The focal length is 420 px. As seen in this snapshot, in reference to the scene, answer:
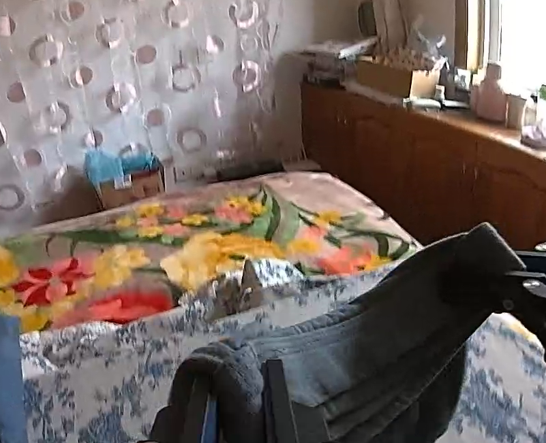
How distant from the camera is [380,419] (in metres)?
0.126

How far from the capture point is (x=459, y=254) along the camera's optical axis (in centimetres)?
16.6

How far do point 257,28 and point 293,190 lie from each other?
0.991 meters

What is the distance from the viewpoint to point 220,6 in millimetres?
1790

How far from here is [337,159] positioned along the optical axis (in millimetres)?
2067

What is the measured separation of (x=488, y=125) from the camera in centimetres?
143.9

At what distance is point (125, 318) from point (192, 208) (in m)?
0.534

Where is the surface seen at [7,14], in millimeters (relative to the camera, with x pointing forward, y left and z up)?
(1355, 1075, 915)

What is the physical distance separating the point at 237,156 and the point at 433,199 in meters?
0.991

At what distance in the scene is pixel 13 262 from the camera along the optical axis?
0.992 m

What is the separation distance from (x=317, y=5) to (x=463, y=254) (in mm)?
2203

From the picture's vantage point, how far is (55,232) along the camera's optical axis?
3.759 ft

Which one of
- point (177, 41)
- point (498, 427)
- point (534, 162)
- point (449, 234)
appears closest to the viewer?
point (498, 427)

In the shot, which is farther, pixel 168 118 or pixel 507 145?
pixel 168 118

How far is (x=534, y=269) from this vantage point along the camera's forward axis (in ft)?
0.532

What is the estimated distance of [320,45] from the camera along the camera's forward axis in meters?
2.031

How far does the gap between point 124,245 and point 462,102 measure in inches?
58.16

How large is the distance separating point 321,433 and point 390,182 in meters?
1.804

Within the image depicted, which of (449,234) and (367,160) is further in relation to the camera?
(367,160)

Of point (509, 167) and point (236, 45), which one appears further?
point (236, 45)

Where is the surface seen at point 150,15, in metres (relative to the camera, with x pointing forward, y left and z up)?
(1.674, 0.524, 0.938)

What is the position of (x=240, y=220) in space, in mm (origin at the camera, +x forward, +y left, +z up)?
(1229, 93, 2)

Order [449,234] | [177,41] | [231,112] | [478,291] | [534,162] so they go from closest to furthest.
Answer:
1. [478,291]
2. [534,162]
3. [449,234]
4. [177,41]
5. [231,112]
